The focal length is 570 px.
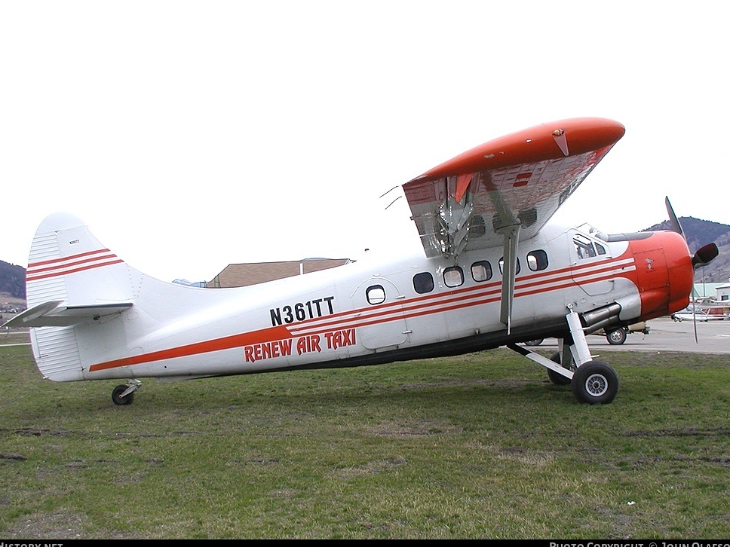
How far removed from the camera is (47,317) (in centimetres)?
957

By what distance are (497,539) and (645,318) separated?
291 inches

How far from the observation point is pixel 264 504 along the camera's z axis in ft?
16.5

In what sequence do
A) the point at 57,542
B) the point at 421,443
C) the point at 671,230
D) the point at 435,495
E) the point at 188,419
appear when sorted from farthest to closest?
1. the point at 671,230
2. the point at 188,419
3. the point at 421,443
4. the point at 435,495
5. the point at 57,542

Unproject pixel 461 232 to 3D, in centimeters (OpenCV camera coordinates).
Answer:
(151, -64, 890)

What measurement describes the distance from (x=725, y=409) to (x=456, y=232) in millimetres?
4682

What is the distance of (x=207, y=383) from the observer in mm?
13705

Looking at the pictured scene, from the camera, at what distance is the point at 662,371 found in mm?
12891

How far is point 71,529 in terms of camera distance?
4.55m

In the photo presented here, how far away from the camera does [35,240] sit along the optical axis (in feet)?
34.2

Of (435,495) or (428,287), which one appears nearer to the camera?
(435,495)

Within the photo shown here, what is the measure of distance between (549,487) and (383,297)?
539 centimetres

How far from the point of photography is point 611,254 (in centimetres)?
1000

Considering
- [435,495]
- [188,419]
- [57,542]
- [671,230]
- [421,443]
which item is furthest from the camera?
[671,230]

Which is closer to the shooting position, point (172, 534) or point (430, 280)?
point (172, 534)

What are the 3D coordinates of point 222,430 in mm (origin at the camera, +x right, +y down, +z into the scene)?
(-2074, 2295, 8283)

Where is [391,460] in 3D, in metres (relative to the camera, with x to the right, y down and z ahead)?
(0.29, 2.09, 6.35)

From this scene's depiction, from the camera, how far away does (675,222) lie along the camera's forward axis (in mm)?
10555

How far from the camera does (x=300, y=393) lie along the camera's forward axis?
11574 millimetres

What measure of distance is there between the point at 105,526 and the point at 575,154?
18.5 feet

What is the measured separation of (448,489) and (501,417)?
343 cm

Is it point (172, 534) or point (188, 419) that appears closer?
point (172, 534)

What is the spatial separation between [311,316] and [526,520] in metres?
6.35
